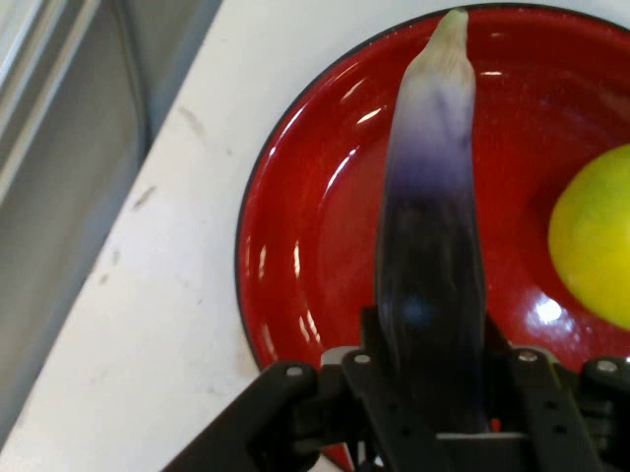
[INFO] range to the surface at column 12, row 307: 53.9 centimetres
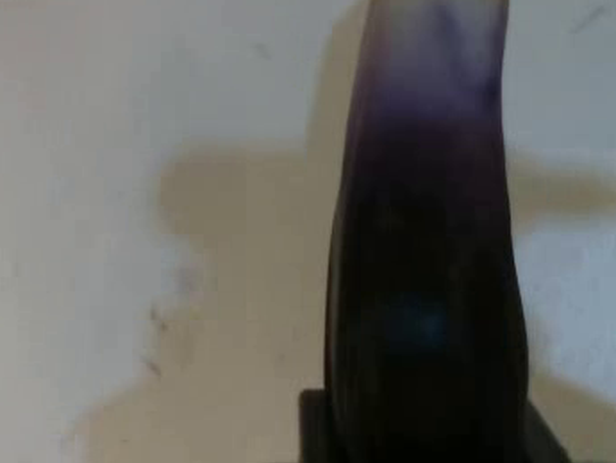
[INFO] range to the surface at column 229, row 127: 29.5 centimetres
